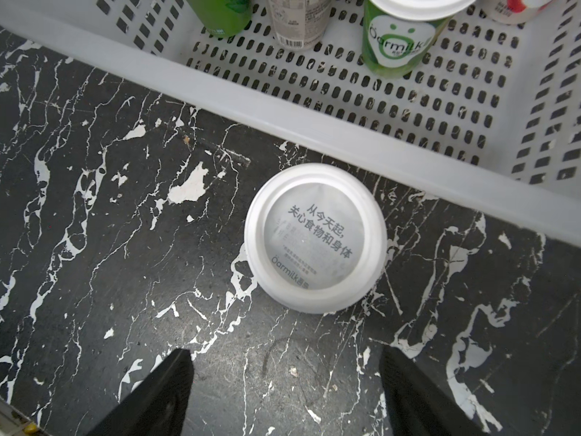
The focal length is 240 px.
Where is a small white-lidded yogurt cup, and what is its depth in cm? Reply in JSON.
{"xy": [315, 229], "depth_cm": 12.6}
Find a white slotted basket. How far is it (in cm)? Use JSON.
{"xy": [520, 100], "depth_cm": 17.6}
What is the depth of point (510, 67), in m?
0.18
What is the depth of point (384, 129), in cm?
19.6
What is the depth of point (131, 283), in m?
0.20
